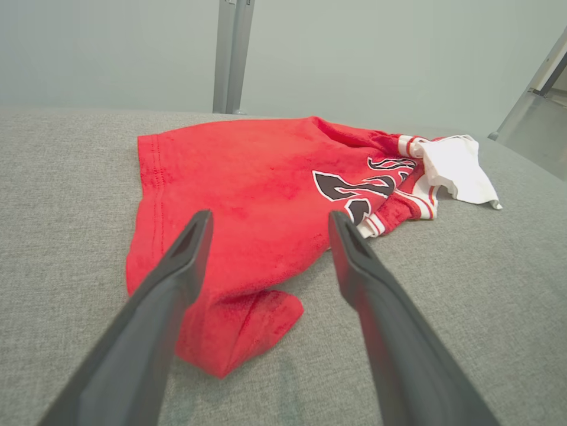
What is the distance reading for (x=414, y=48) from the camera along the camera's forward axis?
2.389 feet

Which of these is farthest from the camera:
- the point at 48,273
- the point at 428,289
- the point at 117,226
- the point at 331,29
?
the point at 331,29

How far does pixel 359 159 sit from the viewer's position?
290 millimetres

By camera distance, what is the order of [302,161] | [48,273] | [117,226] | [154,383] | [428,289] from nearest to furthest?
[154,383]
[48,273]
[117,226]
[428,289]
[302,161]

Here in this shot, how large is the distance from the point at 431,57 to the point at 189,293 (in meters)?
0.900

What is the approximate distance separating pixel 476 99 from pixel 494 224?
0.805 meters

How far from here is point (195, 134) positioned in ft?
0.880

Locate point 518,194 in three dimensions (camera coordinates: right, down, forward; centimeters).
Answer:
(29.6, -2.4, 38.1)

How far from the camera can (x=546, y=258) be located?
284 mm

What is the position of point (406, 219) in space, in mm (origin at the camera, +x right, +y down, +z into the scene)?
(108, 5, 264)

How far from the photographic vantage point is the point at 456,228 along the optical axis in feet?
0.914

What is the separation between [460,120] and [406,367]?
1095mm

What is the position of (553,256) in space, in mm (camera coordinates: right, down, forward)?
(261, 42, 291)

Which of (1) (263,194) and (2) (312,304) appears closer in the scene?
(2) (312,304)

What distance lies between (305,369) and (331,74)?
69.8 centimetres

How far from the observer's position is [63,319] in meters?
0.136

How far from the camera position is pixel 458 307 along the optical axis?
210 millimetres

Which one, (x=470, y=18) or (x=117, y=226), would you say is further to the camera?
(x=470, y=18)

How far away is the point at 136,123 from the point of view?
0.961ft

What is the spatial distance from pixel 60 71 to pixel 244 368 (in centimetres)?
63.9

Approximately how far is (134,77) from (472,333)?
660 millimetres

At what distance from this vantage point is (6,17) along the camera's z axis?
412 millimetres

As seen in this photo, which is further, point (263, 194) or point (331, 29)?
point (331, 29)
